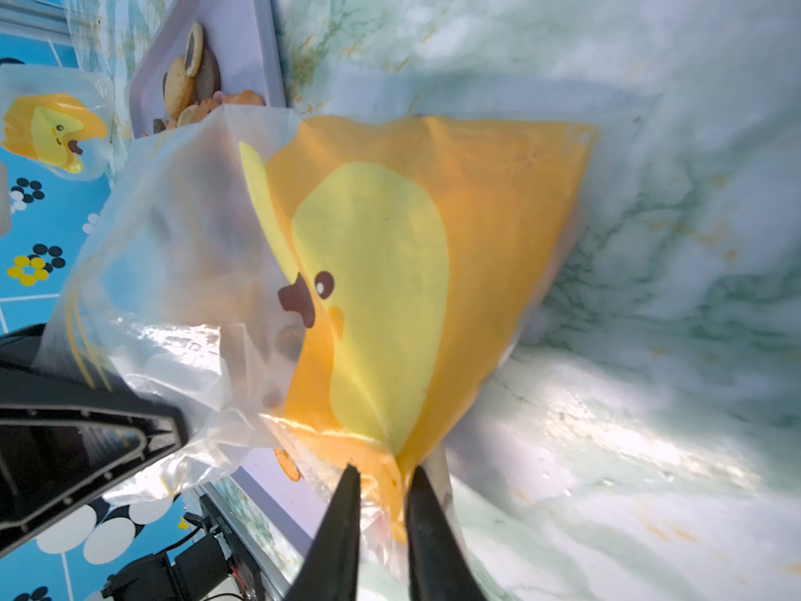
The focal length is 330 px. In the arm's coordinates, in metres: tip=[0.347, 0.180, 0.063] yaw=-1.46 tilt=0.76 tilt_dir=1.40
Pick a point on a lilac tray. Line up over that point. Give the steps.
Lilac tray: pixel (236, 21)
Going straight down, the gripper lands at: (375, 485)
Gap right in the image ≈ -0.153 m
Gap up in the image ≈ 0.162 m
Image right, in the arm's axes = (cos(yaw), sin(yaw)) = (cos(-1.46), sin(-1.46)) = (0.111, -0.994)
Image up, in the arm's axes = (-sin(yaw), cos(yaw)) = (0.994, 0.111)
Move = gap right · image right + gap up · image up = -0.153 · (0.111, -0.994) + 0.162 · (0.994, 0.111) = (0.144, 0.170) m
Target = tip + move = (0.347, 0.180) + (0.144, 0.170) = (0.491, 0.350) m
Distance to move = √(0.144² + 0.170²) = 0.223 m
Lined up before moving (within 0.02 m)? 0.223 ≥ 0.02, so no
